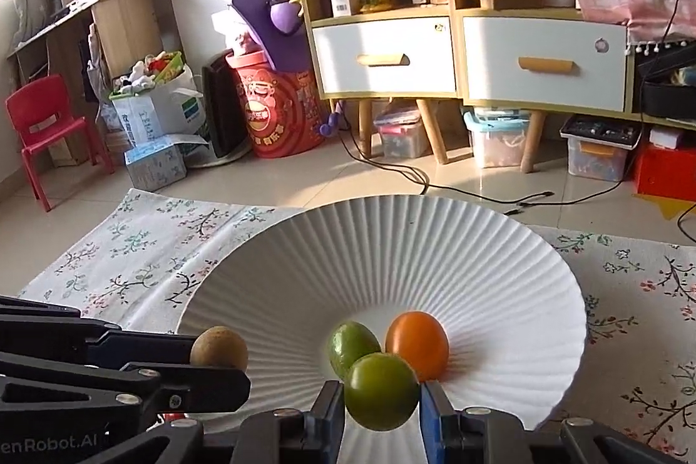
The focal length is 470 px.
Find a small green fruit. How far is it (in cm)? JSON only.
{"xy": [350, 344], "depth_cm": 22.4}
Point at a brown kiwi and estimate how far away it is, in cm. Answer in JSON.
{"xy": [219, 348], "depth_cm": 17.4}
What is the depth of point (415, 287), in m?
0.275
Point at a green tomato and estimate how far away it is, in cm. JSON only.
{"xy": [382, 391], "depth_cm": 13.5}
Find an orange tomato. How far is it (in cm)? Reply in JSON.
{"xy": [417, 345], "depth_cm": 21.8}
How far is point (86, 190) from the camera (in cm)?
151.9
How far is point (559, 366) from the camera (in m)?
0.185
